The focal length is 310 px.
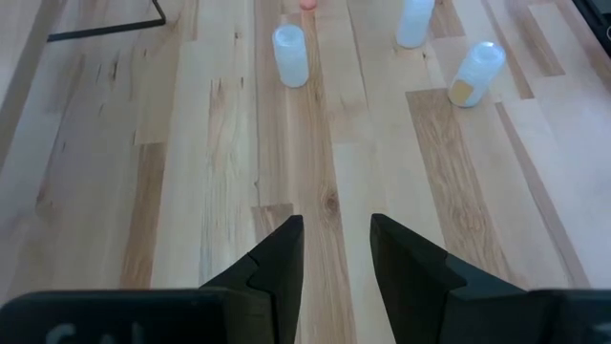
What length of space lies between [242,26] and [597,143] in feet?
1.371

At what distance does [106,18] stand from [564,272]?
604 mm

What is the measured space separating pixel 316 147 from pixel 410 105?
0.113 meters

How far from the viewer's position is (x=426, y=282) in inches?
2.57

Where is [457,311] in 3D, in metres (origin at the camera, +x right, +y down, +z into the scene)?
(0.026, 0.024, 0.054)

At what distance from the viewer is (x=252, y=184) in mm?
307

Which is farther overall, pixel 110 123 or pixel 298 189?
pixel 110 123

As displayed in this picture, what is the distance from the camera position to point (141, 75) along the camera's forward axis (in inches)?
14.86

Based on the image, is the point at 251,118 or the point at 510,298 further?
the point at 251,118

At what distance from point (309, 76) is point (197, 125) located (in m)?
0.139

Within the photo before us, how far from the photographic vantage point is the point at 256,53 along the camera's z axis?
15.01 inches

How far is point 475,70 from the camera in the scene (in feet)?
0.937

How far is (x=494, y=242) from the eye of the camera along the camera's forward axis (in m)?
0.270

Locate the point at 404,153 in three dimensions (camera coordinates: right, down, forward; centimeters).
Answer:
(9.6, -2.3, 31.1)

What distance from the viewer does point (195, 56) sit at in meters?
0.385

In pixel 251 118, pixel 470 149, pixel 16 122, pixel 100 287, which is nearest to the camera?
pixel 16 122

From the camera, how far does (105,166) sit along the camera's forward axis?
0.326 m
